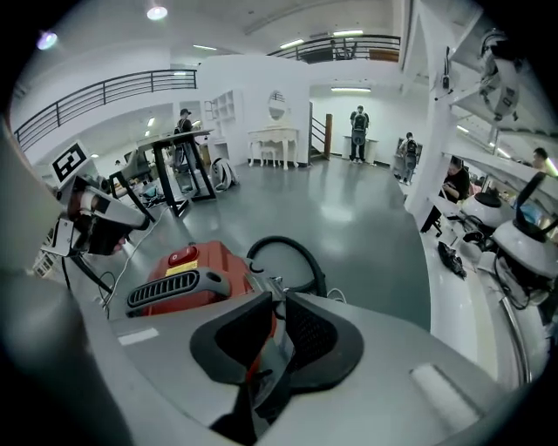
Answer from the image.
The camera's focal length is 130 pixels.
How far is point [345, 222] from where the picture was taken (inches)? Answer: Its depth is about 38.6 inches.
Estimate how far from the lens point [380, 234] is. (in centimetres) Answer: The depth is 84.1 centimetres.
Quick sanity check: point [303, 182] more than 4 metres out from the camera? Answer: Nope.
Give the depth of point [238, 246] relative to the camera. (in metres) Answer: Somewhere near 0.830 metres.
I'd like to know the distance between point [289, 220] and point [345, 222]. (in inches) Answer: Close to 17.6 inches.
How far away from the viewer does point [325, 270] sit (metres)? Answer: Around 0.649 metres.
